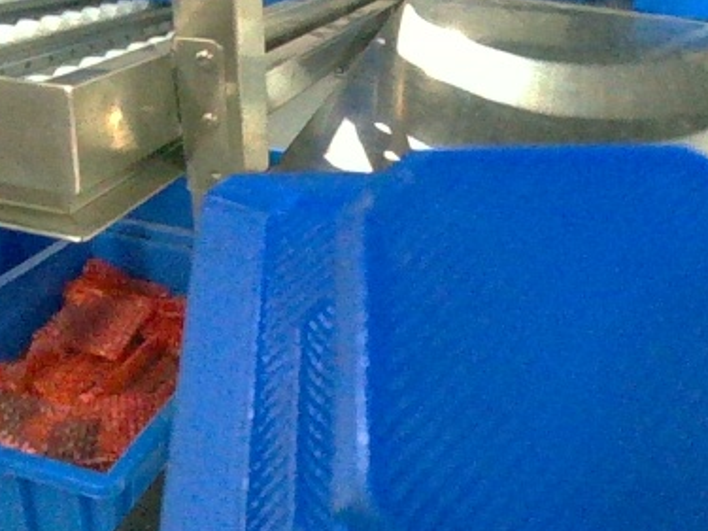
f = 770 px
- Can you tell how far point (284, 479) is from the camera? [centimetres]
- 6.9 cm.
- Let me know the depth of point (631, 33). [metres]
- 1.014 m.
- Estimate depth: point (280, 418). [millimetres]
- 73 mm.
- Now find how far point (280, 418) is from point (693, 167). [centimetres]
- 4.7 cm.
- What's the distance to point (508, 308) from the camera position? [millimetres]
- 67 mm.
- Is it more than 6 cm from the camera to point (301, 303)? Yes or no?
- Yes.
